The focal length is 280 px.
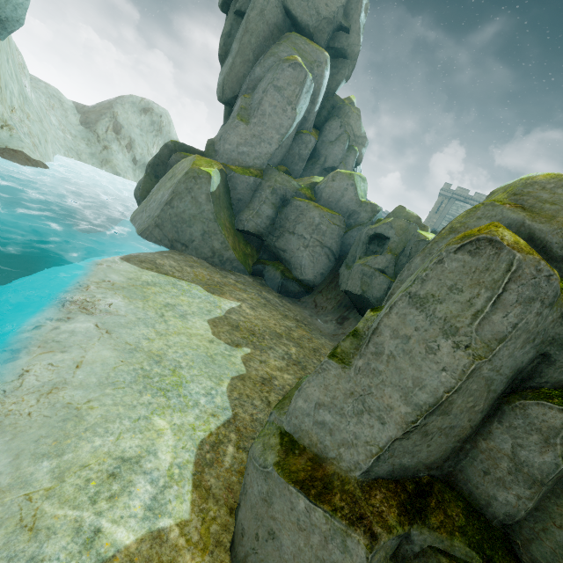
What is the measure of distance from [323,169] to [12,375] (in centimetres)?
2348

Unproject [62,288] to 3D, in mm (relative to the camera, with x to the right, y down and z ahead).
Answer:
(-6457, 194, 8281)

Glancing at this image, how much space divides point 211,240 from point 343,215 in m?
8.49

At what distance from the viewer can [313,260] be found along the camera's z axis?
17359 millimetres

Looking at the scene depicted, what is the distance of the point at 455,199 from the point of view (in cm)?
4981

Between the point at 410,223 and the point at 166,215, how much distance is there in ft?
43.2

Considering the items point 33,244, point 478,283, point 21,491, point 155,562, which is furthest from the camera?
point 33,244

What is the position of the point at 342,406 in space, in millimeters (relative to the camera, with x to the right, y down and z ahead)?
(728, 1493, 3354)

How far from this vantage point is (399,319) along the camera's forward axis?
3100 mm

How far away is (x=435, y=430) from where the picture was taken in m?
2.89

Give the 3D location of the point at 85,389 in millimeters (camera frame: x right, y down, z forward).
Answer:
(-3501, 1928, 5035)

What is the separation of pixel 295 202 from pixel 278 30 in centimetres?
1325

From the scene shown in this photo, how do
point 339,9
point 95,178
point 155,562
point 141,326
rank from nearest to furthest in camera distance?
point 155,562
point 141,326
point 339,9
point 95,178

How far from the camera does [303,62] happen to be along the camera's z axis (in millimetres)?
20062

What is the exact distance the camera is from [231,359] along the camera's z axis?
8078 millimetres

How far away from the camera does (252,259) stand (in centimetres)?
1933

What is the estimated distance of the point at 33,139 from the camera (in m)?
23.8

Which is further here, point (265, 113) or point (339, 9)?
point (339, 9)

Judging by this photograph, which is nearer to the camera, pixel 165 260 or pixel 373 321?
pixel 373 321

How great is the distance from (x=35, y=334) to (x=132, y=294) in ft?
10.5

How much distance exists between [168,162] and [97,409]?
20088 mm

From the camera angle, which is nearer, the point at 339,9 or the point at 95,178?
the point at 339,9

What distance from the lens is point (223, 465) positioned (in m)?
4.73
